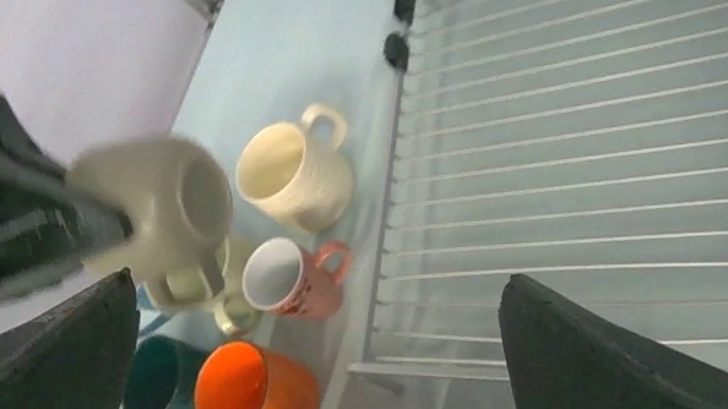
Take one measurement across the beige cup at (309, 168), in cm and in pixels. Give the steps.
Physical size: about 11.9 cm
Endpoints: (258, 133), (350, 196)
Size in pixels = sqrt((350 - 258)^2 + (196 - 133)^2) = 112 px
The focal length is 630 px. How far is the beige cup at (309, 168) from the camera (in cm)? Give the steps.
Distance from the camera = focal length * physical size / size in pixels = 630 * 11.9 / 112 = 66.9 cm
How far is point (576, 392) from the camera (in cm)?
10.4
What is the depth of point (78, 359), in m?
0.112
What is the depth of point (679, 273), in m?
0.466
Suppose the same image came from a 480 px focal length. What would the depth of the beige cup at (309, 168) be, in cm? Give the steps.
Distance from the camera = focal length * physical size / size in pixels = 480 * 11.9 / 112 = 51.0 cm
